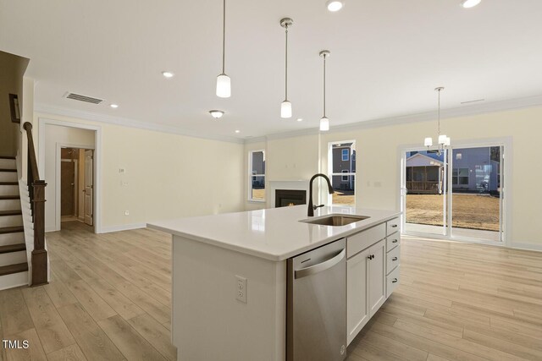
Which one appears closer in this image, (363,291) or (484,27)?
(363,291)

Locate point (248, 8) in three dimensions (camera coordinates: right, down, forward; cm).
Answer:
(-19, -149, 219)

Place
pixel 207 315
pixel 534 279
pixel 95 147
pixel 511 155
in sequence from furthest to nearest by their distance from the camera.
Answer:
pixel 95 147
pixel 511 155
pixel 534 279
pixel 207 315

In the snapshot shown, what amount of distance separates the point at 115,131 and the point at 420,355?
6.71m

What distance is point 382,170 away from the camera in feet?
20.0

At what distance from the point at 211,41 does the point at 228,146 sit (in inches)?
231

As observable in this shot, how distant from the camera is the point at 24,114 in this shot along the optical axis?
12.4 ft

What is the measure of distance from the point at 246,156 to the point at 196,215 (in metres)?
2.78

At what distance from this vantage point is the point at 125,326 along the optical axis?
6.95 ft

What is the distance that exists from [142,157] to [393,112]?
237 inches

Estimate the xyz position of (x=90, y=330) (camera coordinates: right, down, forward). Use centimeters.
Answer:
(-147, 122, 206)

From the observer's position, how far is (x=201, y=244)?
1534 millimetres

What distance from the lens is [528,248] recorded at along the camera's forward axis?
14.9 ft

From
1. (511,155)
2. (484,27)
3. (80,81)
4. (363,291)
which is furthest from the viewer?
(511,155)

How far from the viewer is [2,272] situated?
9.08 ft

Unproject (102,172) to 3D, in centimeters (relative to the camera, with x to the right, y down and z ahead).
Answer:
(-379, -19, 571)

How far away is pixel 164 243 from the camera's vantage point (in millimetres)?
4879

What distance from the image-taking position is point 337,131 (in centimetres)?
689

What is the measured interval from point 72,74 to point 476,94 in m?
6.32

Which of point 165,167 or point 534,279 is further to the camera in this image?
point 165,167

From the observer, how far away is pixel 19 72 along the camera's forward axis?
400 cm

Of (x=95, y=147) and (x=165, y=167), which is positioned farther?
(x=165, y=167)

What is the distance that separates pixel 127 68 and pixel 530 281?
19.1 feet
